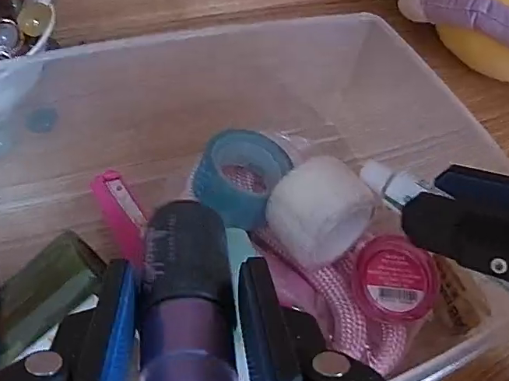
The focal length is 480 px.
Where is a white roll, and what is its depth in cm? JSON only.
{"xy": [319, 210], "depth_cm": 15.6}
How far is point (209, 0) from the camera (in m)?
0.334
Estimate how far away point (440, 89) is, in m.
0.185
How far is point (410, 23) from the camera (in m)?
0.360
